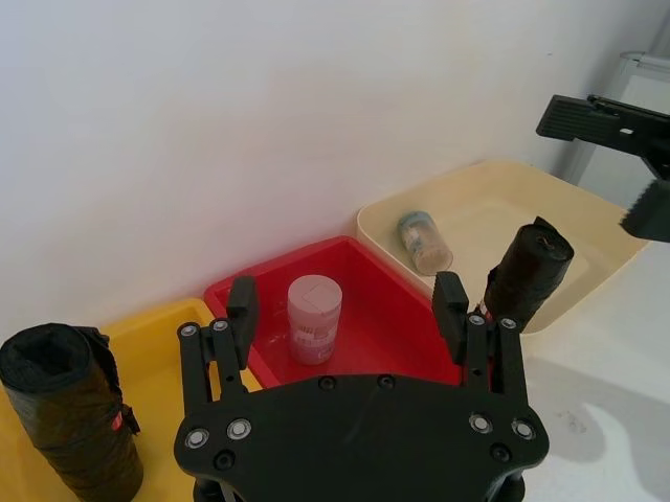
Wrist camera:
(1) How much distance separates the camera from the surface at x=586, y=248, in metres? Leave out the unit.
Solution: 0.631
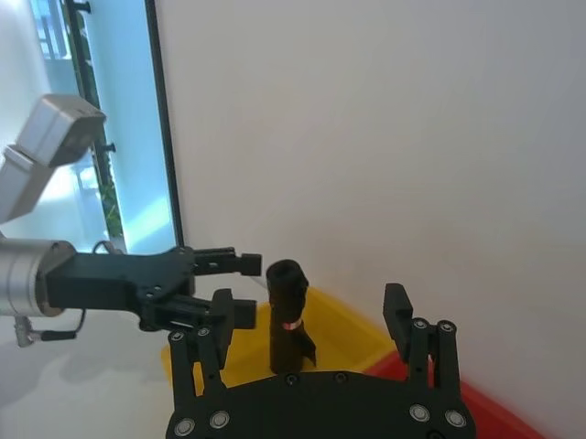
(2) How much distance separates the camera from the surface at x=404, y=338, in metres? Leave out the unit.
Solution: 0.147
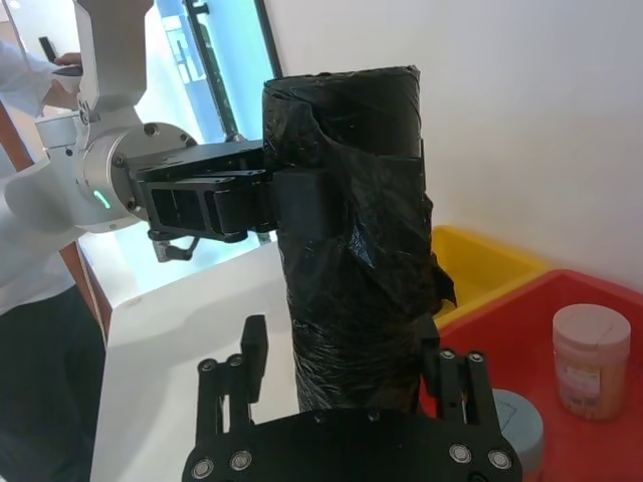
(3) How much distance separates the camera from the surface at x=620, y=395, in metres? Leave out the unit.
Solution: 0.296
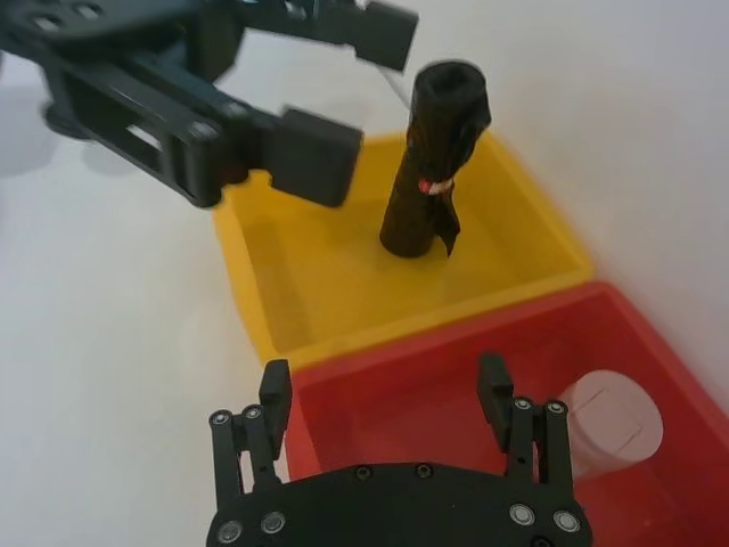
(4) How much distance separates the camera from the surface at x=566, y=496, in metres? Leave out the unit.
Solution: 0.105
